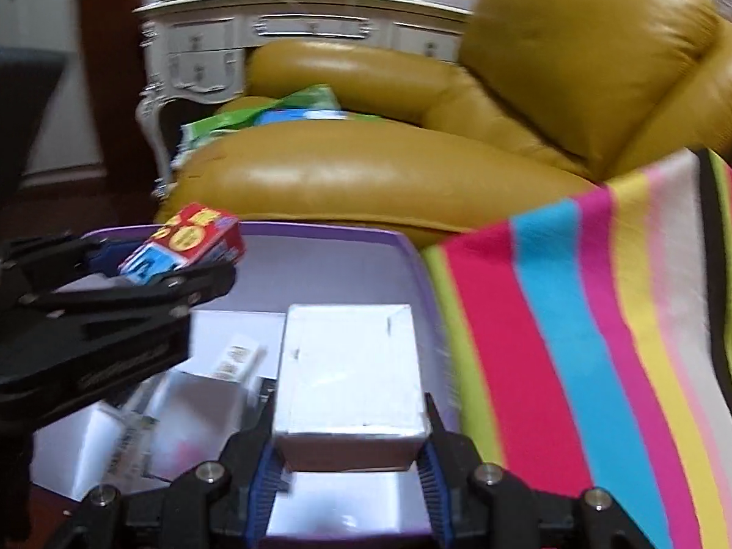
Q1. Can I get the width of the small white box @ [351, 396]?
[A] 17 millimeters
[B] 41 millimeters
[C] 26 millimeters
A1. [B]

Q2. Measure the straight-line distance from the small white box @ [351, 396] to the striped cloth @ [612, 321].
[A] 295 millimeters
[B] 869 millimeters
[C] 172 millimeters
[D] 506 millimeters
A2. [A]

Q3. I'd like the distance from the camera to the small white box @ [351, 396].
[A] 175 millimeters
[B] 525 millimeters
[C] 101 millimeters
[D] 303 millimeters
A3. [C]

